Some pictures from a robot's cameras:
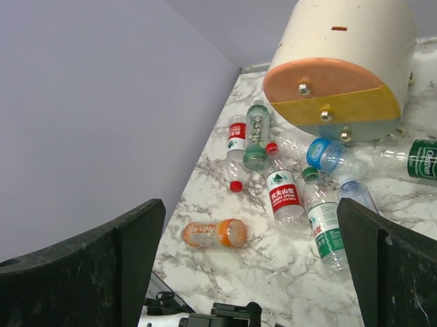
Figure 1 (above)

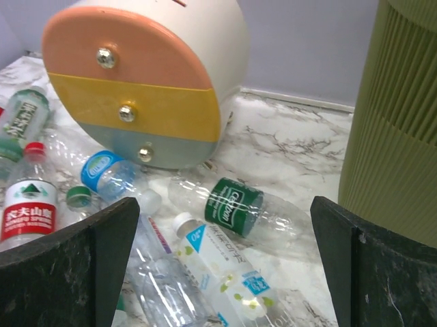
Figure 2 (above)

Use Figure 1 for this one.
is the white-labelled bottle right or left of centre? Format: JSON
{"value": "right"}

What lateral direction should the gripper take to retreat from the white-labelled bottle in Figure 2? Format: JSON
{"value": "right"}

